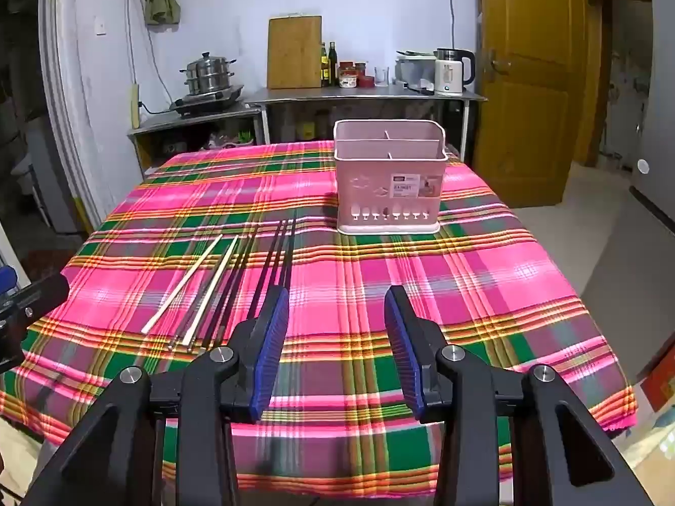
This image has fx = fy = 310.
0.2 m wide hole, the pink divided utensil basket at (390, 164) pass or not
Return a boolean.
true
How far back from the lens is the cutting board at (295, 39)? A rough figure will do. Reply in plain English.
1.6 m.
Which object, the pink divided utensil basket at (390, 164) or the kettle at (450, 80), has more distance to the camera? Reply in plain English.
Probably the kettle.
